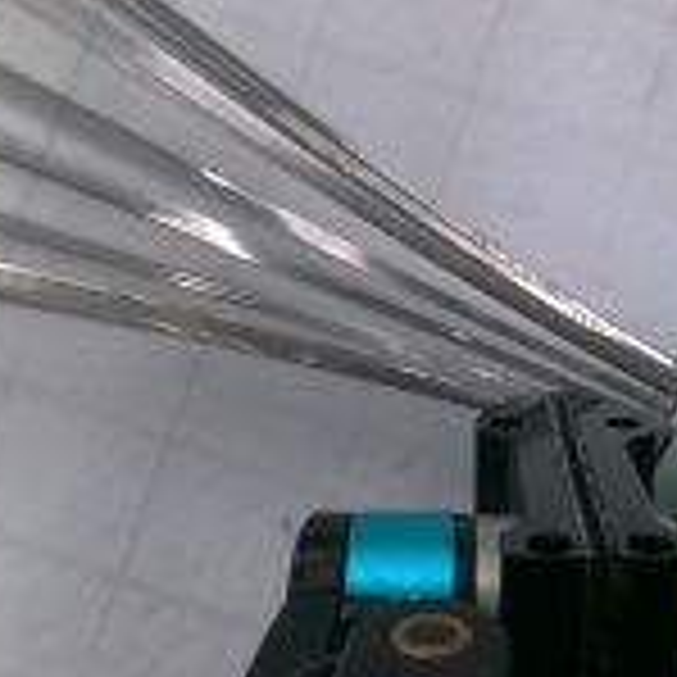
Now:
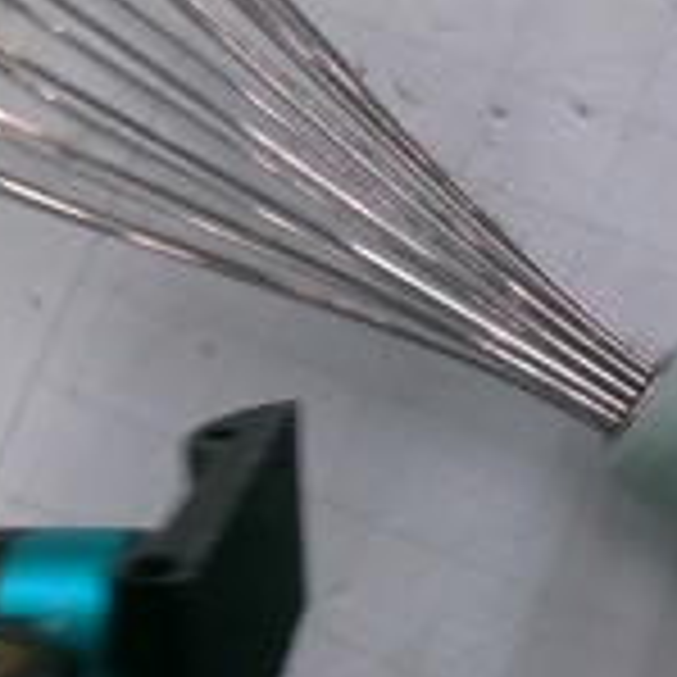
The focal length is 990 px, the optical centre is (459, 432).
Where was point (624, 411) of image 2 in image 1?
moved
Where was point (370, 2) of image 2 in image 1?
out of view
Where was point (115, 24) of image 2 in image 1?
out of view
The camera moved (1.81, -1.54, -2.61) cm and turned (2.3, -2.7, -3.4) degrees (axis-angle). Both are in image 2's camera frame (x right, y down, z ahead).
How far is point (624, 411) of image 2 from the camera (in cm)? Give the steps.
Match in image 1: it moved, so can't triangulate
Depth ~ 15.6 cm
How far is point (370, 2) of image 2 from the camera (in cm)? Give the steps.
Match in image 1: out of view, so can't triangulate
Depth ~ 17.2 cm
